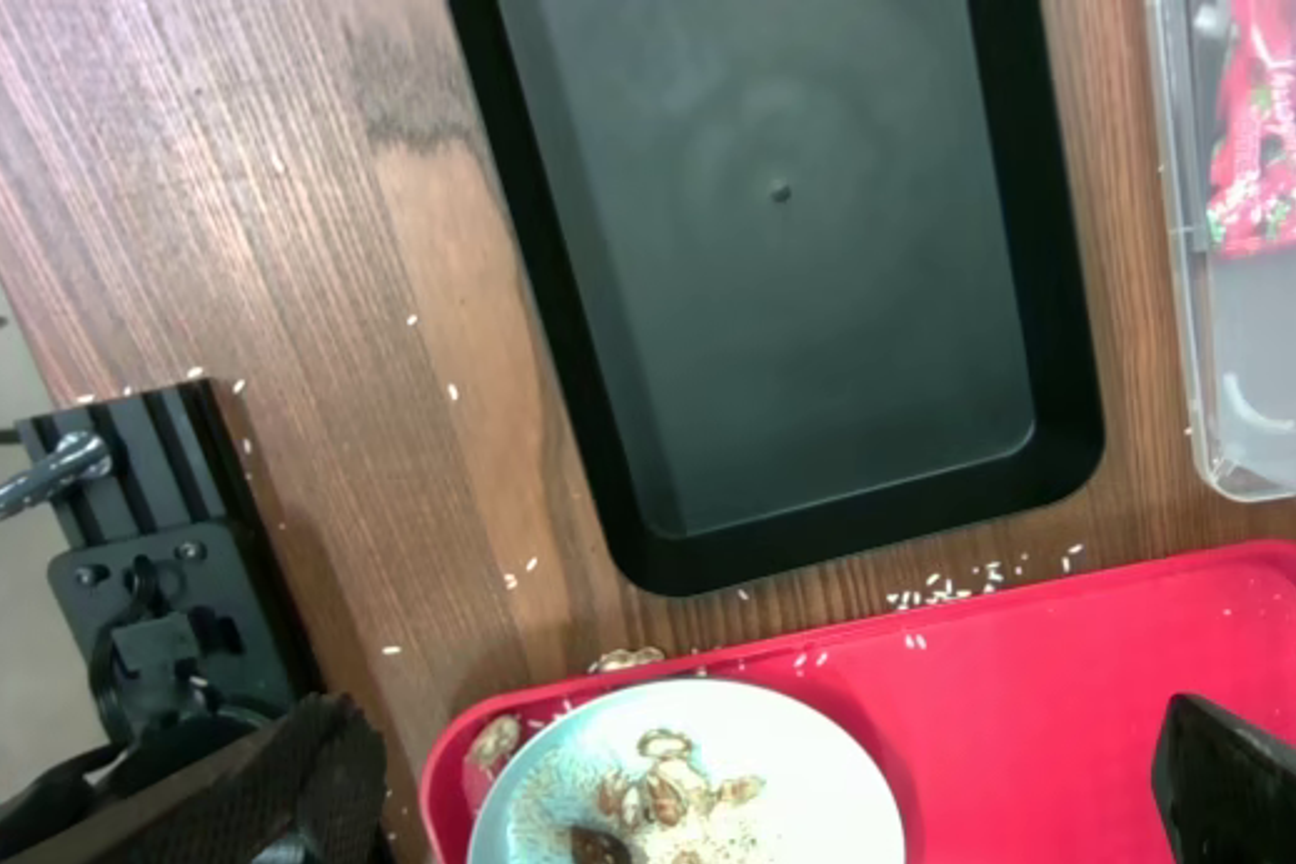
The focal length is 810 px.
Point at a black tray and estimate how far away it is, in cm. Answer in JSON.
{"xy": [780, 163], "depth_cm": 30.8}
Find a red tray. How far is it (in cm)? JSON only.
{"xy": [997, 690], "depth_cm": 36.1}
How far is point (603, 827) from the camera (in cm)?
34.7
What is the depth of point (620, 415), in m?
0.322
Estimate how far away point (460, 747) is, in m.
0.339
